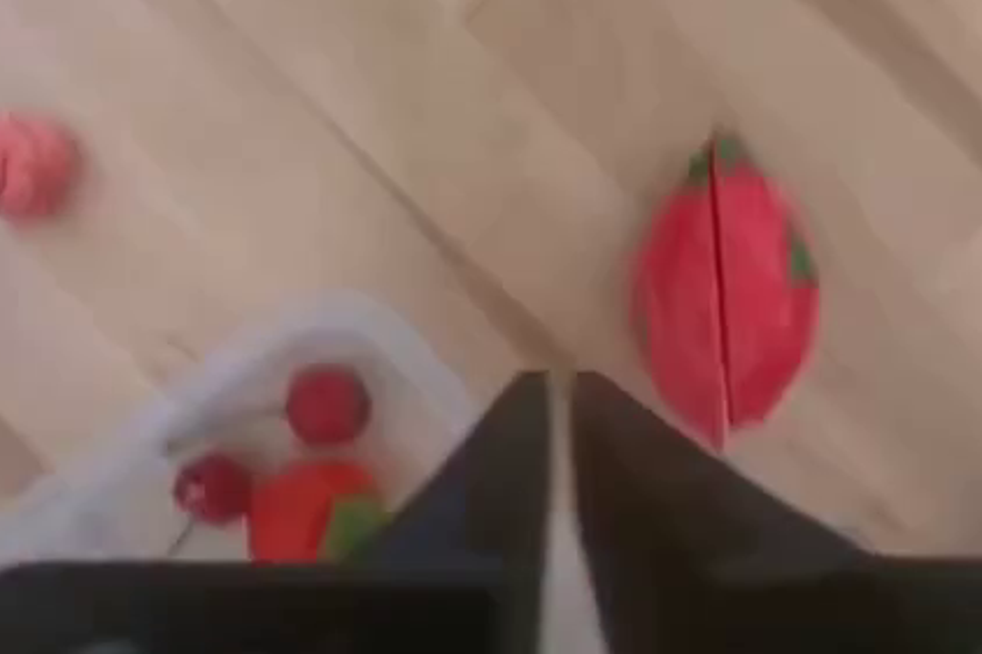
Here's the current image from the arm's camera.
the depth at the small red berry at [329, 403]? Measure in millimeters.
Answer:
216 mm
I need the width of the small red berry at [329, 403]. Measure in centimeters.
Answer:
2.3 cm
